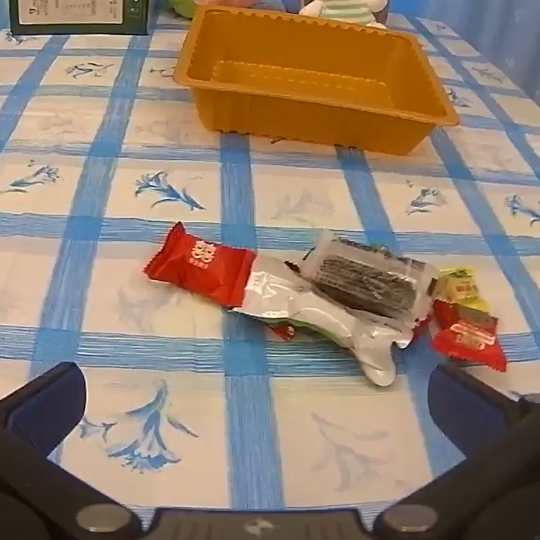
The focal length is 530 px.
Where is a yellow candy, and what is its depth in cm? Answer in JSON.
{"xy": [465, 287], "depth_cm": 38.0}
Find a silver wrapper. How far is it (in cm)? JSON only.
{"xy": [345, 331], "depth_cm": 32.5}
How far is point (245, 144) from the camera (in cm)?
51.4
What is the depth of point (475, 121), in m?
0.620
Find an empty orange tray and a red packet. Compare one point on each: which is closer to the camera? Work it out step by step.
Empty orange tray: pixel (313, 121), depth ≈ 50.0 cm
Red packet: pixel (200, 264), depth ≈ 35.1 cm
Comparison: 35.1 < 50.0
Closer: red packet
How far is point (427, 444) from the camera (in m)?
0.292
